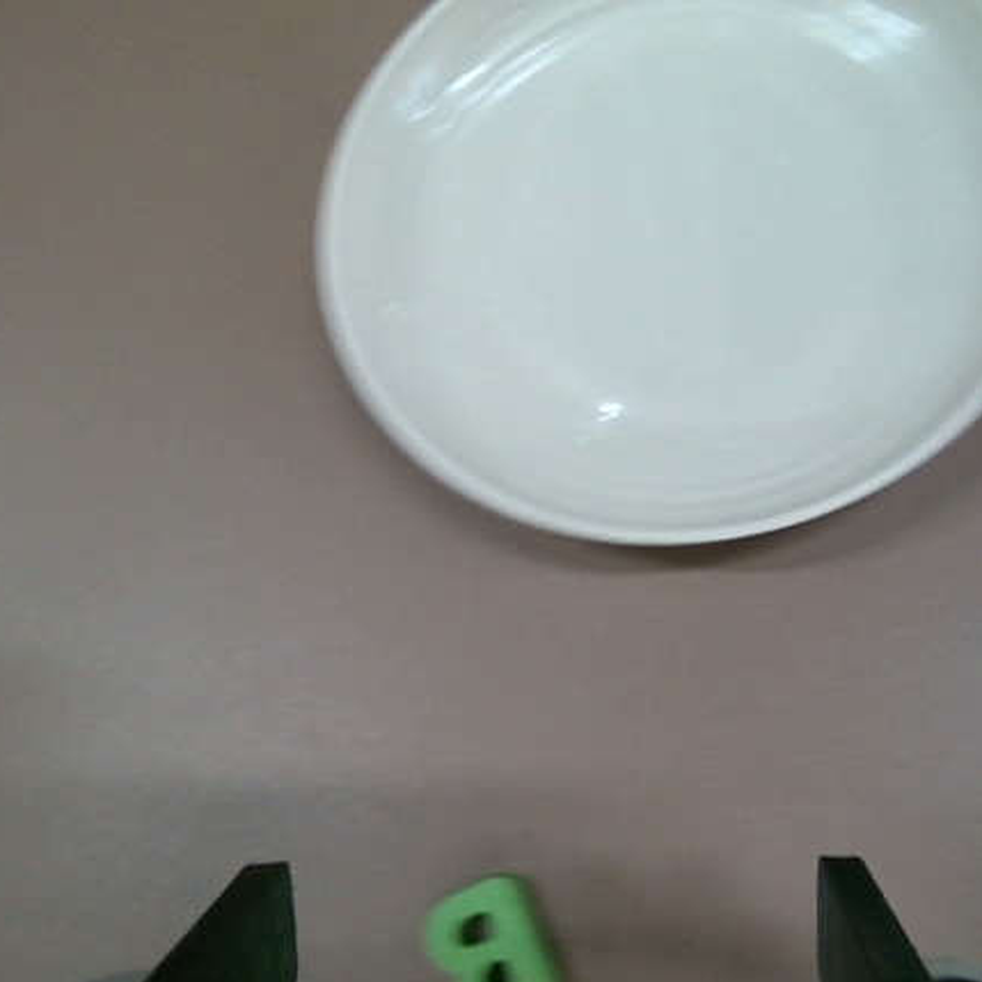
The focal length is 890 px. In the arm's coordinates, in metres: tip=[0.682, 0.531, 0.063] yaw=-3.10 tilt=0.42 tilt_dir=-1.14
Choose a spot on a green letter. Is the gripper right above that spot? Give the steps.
Green letter: pixel (484, 937)
Where the gripper would land: (611, 853)
Error right in the picture ~ -0.032 m
Error up in the picture ~ -0.020 m
Picture right, in the arm's axes = (cos(yaw), sin(yaw)) = (cos(-3.10), sin(-3.10)) = (-0.999, -0.042)
Picture up, in the arm's axes = (-sin(yaw), cos(yaw)) = (0.042, -0.999)
Move = error right * picture right + error up * picture up = -0.032 * (-0.999, -0.042) + (-0.020) * (0.042, -0.999) = (0.031, 0.021) m
Goal = tip + move = (0.682, 0.531) + (0.031, 0.021) = (0.713, 0.552) m
Length of the move = sqrt(0.031**2 + 0.021**2) = 0.037 m
Lined up (within 0.02 m)? 0.037 >= 0.02, so no
